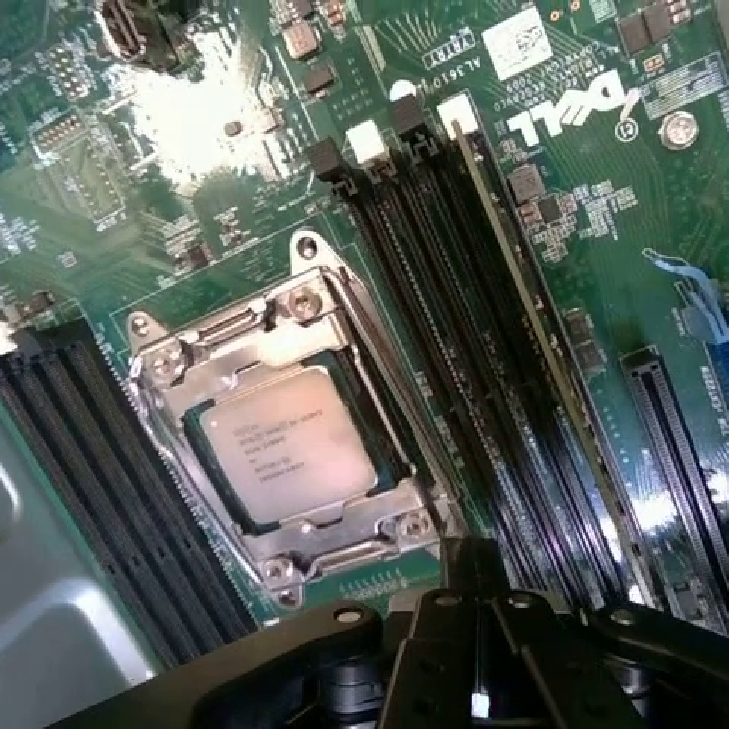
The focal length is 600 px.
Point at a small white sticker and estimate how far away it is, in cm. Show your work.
Location: (512, 41)
Edges: (491, 57), (544, 30)
Apparent size = sqrt((544 - 491)**2 + (57 - 30)**2) = 59 px
True size ~ 1.3 cm
Distance = focal length * true size / apparent size = 600 * 1.3 / 59 = 13.2 cm
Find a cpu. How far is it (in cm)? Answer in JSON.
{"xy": [301, 448], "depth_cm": 16.5}
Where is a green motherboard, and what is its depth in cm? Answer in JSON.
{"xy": [608, 228], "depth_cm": 14.4}
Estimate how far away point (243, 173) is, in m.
0.154
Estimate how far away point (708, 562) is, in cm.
15.8
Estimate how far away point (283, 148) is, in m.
0.150
